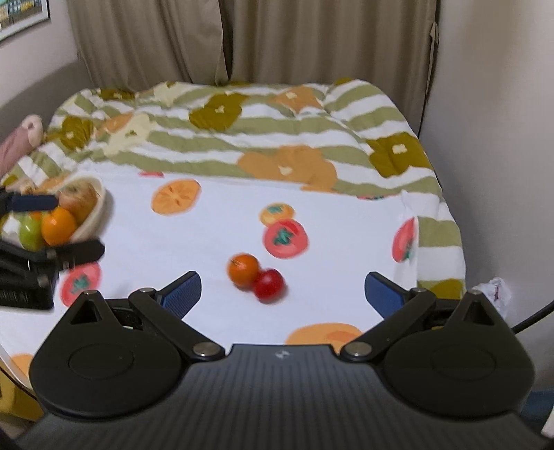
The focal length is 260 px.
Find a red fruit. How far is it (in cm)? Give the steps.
Pixel: (269, 284)
Opposite edges: (254, 295), (282, 276)
Size in the image = √((282 - 254)² + (295 - 276)²) = 34 px
True size ≈ 3.6 cm
Depth = focal length × true size / size in the image = 260 × 3.6 / 34 = 27.5 cm
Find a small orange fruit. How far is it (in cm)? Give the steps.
Pixel: (243, 270)
Opposite edges: (228, 261), (256, 278)
Size in the image = √((256 - 228)² + (278 - 261)²) = 33 px
True size ≈ 3.5 cm
Depth = focal length × true size / size in the image = 260 × 3.5 / 33 = 27.6 cm
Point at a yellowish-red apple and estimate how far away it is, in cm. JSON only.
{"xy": [78, 199], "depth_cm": 31.1}
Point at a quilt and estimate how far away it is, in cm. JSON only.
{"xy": [277, 138], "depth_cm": 79.9}
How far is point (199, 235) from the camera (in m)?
0.335
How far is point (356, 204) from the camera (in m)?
0.368
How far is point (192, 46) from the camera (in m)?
1.038
